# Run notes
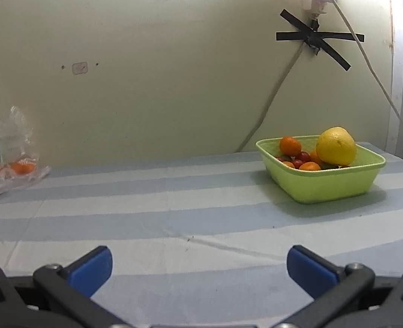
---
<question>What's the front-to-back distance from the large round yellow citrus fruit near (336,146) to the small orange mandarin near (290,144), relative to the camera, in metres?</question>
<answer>0.078</answer>
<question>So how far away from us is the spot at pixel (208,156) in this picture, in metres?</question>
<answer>0.588</answer>
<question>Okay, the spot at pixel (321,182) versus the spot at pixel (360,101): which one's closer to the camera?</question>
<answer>spot at pixel (321,182)</answer>
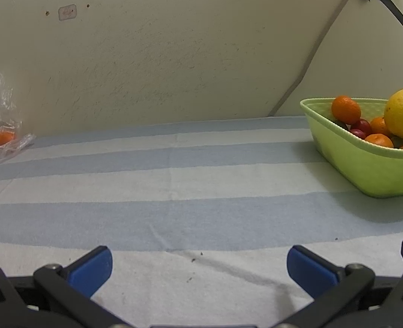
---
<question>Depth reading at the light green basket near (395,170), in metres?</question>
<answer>0.187</answer>
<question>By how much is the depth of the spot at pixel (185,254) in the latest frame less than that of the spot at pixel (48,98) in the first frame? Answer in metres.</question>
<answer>0.353</answer>
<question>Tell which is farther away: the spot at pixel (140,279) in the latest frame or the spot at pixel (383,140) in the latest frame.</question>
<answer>spot at pixel (383,140) in the latest frame</answer>
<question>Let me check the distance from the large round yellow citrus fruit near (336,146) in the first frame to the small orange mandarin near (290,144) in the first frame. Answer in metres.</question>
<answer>0.092</answer>
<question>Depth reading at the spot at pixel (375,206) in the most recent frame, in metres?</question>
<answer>0.203</answer>
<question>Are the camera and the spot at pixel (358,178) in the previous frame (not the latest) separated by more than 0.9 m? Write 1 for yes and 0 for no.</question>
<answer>0</answer>
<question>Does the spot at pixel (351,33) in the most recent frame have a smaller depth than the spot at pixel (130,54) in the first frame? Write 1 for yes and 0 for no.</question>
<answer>1</answer>
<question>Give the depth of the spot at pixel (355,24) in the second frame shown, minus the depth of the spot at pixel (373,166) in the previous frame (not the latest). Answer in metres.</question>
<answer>0.052</answer>
